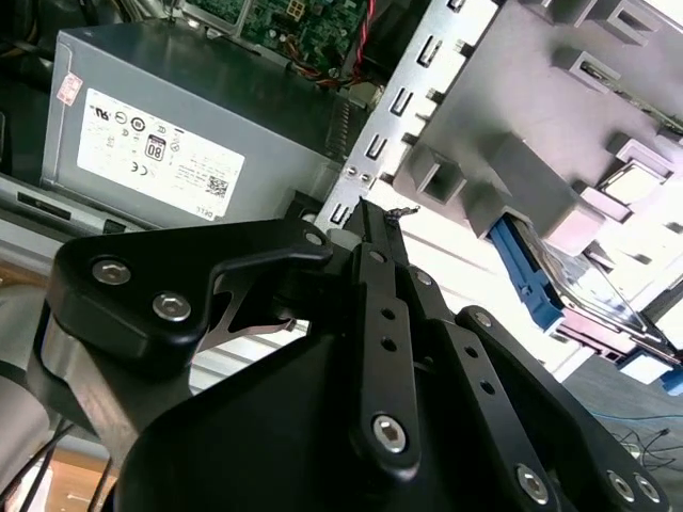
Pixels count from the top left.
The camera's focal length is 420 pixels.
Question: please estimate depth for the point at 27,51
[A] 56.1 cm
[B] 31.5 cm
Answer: B

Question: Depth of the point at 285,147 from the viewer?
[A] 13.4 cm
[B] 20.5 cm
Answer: B

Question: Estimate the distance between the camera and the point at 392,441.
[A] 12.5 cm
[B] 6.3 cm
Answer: B

